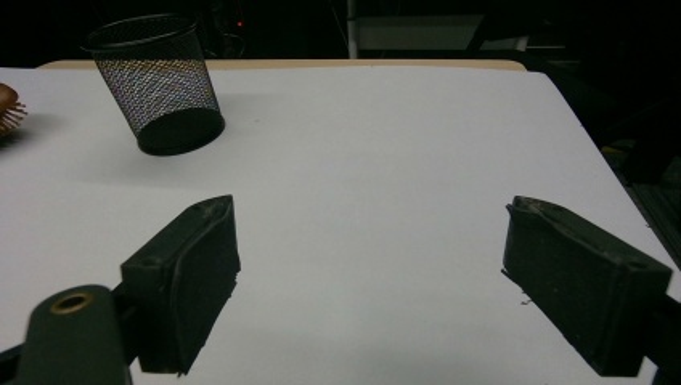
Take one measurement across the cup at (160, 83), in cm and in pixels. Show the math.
Real size ≈ 7.5 cm
Opposite edges: (115, 97), (206, 71)
Apparent size = sqrt((206 - 115)^2 + (97 - 71)^2) = 95 px
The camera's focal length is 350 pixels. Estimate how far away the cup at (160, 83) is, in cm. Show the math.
Distance from the camera = focal length * real size / apparent size = 350 * 7.5 / 95 = 27.6 cm
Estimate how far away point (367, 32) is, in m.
1.63
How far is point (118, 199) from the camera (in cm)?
26.9
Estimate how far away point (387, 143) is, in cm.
30.2
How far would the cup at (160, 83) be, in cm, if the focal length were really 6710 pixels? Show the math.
Distance from the camera = focal length * real size / apparent size = 6710 * 7.5 / 95 = 529.7 cm
